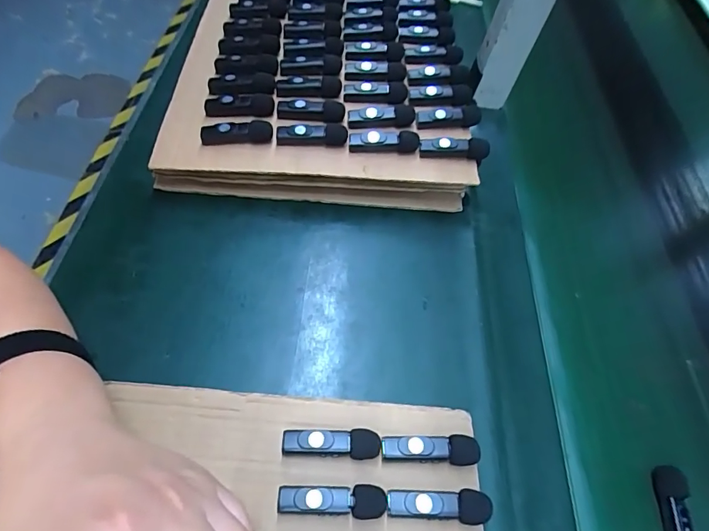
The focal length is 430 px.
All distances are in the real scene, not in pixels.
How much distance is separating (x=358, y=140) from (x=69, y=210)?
118.3 cm

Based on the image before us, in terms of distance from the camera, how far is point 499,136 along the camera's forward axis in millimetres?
484

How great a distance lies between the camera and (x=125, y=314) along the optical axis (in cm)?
34.6

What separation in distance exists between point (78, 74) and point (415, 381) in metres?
1.751

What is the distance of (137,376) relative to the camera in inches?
12.53

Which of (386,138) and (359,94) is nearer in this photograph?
(386,138)

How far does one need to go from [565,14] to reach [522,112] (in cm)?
15.9

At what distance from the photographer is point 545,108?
519 millimetres

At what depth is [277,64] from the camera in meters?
0.445

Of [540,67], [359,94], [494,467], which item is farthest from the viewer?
[540,67]

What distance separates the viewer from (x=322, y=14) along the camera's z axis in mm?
498

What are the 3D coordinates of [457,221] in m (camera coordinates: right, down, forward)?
(0.100, -0.043, 0.423)

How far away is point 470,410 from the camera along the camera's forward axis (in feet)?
1.066

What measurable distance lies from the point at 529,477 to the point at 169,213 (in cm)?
36.8

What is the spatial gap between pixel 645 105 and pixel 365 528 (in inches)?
26.70

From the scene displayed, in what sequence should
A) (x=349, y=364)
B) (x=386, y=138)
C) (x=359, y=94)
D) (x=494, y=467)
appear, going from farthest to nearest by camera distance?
(x=359, y=94)
(x=386, y=138)
(x=349, y=364)
(x=494, y=467)

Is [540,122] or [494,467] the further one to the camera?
[540,122]

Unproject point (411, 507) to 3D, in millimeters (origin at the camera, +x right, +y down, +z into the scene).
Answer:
(35, 151, 275)

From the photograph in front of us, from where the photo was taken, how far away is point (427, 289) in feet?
1.245

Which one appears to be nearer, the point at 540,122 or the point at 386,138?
the point at 386,138

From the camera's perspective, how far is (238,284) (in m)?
0.368

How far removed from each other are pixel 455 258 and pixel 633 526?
23.3cm

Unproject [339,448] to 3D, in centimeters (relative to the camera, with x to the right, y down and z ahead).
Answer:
(-1.0, 12.0, 28.9)
